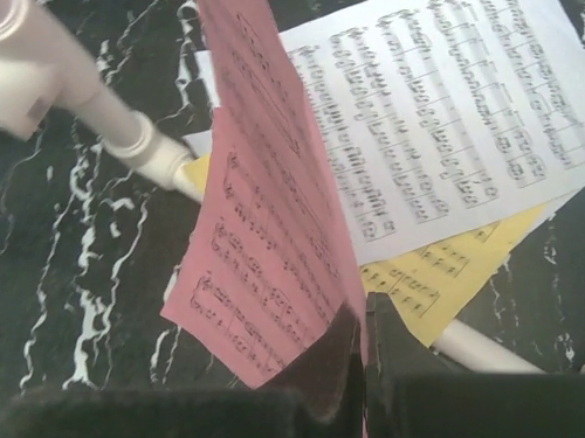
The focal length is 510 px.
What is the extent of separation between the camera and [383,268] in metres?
0.345

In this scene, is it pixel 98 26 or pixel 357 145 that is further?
pixel 98 26

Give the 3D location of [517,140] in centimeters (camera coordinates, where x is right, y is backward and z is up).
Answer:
(17.5, -37.5, 6.1)

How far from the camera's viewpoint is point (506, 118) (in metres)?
0.381

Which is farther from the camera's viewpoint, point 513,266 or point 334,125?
point 334,125

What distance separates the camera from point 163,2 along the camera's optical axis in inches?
17.43

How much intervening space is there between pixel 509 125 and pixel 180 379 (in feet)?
1.016

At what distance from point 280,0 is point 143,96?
0.136 metres

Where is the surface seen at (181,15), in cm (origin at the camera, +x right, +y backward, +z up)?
(-8.8, -43.8, 16.6)

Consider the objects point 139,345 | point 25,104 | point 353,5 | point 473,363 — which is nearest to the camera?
point 25,104

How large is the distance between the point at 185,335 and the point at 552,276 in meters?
0.271

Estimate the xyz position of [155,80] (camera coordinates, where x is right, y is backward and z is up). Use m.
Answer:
(-0.106, -0.427, 0.110)

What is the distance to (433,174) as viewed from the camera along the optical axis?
0.375 meters

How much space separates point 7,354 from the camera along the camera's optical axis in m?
0.388

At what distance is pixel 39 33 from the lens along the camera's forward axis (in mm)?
250

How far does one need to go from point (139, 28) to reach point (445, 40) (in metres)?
0.248

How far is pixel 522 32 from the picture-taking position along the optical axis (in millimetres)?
396

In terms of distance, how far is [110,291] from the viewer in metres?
0.389

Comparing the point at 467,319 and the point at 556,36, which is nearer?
the point at 467,319

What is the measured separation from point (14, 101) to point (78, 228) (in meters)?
0.164

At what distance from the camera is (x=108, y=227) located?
1.317 ft

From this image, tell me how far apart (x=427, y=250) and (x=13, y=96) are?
0.253 metres

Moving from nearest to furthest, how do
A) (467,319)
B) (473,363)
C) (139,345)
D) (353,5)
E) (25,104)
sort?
(25,104) → (473,363) → (467,319) → (139,345) → (353,5)
